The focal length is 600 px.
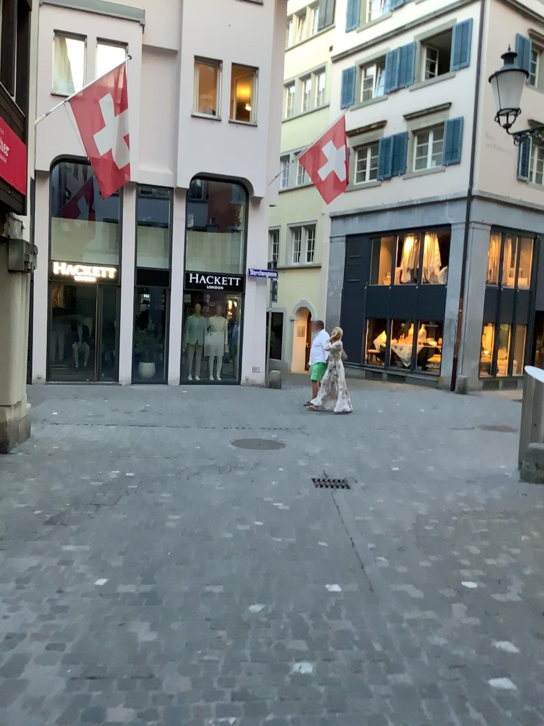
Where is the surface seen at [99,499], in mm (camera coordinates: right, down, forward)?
(-1426, 1195, 4992)

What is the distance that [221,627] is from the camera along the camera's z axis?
2.89 metres

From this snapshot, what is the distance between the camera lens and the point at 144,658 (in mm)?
2570

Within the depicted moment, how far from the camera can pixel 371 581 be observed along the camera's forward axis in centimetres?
361

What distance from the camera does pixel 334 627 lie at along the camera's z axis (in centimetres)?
298

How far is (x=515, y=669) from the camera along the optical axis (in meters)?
2.66

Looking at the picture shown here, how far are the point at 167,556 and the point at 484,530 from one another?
8.18ft

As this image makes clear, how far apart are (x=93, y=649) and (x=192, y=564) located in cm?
113

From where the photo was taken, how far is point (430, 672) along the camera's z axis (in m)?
2.61

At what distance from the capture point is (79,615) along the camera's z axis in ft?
9.59

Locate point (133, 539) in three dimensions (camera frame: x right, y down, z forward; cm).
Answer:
(-94, 125, 409)

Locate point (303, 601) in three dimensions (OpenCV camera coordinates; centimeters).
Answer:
(17, 133, 326)

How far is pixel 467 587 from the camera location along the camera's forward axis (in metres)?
3.59

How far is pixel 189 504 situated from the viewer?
497 centimetres
